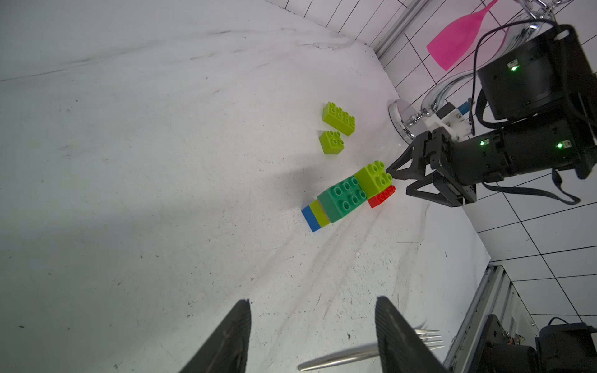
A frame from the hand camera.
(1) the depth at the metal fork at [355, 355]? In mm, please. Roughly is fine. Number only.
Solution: 239
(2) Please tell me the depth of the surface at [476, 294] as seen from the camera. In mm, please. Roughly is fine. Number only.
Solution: 456
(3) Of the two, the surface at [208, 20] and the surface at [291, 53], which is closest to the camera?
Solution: surface at [208, 20]
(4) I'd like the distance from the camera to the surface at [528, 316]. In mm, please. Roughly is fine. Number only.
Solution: 531
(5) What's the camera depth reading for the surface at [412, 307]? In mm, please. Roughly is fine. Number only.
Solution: 322
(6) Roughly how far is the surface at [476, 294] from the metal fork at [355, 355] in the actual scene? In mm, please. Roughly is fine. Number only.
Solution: 381
